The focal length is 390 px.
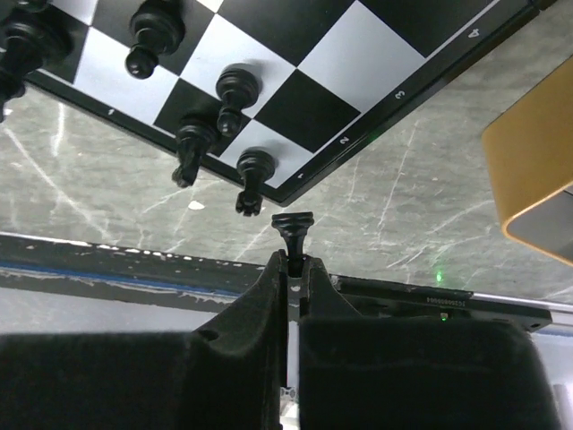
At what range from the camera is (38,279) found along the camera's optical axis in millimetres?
378

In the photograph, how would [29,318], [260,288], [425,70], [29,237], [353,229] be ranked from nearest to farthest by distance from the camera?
[260,288], [425,70], [353,229], [29,237], [29,318]

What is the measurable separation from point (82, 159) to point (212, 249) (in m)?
0.109

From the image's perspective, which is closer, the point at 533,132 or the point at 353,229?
the point at 533,132

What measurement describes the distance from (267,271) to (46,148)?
0.165 meters

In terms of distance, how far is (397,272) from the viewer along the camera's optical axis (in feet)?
0.973

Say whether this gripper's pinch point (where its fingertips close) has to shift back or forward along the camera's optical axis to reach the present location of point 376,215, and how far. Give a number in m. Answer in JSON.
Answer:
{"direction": "forward", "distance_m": 0.087}

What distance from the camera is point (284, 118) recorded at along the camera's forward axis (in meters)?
0.159

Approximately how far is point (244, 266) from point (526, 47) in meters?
0.242

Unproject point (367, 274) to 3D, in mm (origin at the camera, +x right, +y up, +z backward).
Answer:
(65, -47, -304)

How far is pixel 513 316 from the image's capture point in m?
0.327

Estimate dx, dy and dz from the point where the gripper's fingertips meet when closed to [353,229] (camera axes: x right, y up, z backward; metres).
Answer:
(0.038, 0.008, -0.103)

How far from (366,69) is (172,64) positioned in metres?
0.070

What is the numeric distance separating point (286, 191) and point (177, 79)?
76 millimetres

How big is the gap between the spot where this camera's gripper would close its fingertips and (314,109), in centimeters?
6.0

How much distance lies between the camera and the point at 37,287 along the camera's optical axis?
0.396m

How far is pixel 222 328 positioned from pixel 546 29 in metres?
0.145

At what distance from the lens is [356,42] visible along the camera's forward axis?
0.127 meters

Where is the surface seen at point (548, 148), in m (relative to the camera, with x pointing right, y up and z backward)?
(0.095, 0.024, -0.133)

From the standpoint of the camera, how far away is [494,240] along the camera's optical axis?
243 mm

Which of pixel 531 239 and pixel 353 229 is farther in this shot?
pixel 353 229

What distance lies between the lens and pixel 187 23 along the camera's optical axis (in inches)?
5.10

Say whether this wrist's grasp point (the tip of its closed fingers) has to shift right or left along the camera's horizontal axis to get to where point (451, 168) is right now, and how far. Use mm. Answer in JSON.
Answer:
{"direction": "right", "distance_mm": 79}

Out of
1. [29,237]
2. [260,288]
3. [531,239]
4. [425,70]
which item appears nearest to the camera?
[260,288]

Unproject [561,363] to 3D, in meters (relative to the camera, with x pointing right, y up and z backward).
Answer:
(0.325, -0.175, -0.431)

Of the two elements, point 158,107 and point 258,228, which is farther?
point 258,228

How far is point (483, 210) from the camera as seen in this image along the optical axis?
0.220 meters
